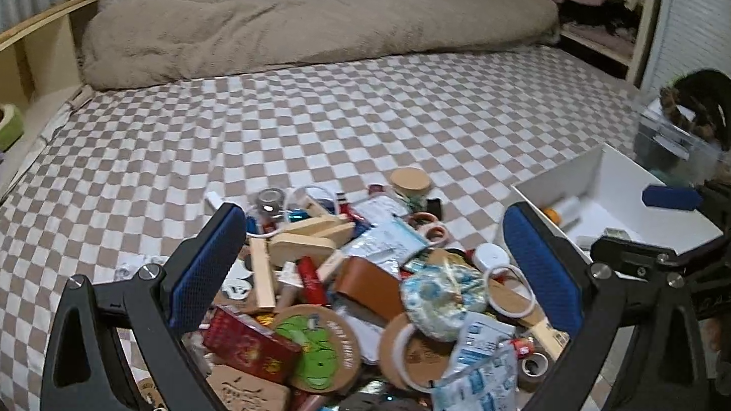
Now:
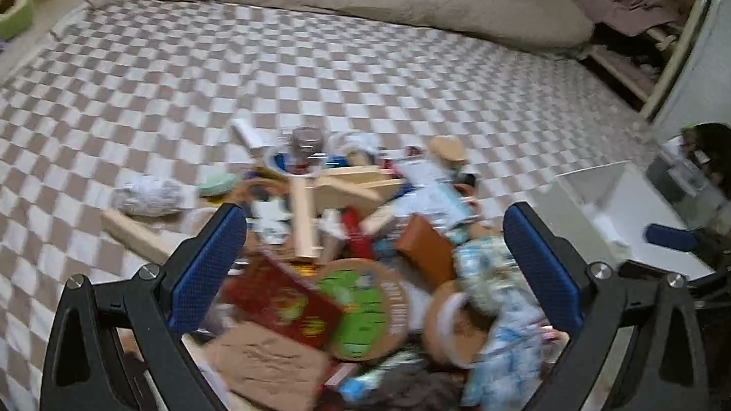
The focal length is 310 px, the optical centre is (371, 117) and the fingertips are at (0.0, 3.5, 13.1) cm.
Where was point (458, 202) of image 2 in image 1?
[413, 234]
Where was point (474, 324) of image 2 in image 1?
[434, 351]
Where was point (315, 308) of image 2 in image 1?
[271, 350]
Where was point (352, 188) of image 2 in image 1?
[305, 239]
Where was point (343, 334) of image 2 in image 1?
[303, 370]
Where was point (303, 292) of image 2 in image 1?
[259, 338]
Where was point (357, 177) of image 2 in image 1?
[310, 228]
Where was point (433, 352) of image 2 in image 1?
[393, 381]
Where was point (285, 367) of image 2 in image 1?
[254, 400]
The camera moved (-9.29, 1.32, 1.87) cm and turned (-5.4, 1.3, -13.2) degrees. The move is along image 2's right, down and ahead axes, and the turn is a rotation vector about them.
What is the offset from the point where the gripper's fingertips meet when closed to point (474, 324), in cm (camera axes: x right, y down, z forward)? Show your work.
Same point in image 1: (434, 351)
Lens distortion: too large to triangulate
Depth by eye ≈ 23.7 cm
Right of the camera ≈ 9.9 cm
Down from the camera ≈ 20.0 cm
From the fingertips = (right, down, depth) - fingertips = (9.9, 20.0, 23.7) - (0.0, 3.5, 13.1) = (9.9, 16.5, 10.6) cm
Between the fingers? no
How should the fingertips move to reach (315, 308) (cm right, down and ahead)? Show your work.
Same point in image 1: (271, 350)
Lens distortion: too large to triangulate
Depth by eye ≈ 20.2 cm
Right of the camera ≈ -4.3 cm
Down from the camera ≈ 14.7 cm
From the fingertips = (right, down, depth) - fingertips = (-4.3, 14.7, 20.2) - (0.0, 3.5, 13.1) = (-4.3, 11.2, 7.1) cm
Between the fingers? no
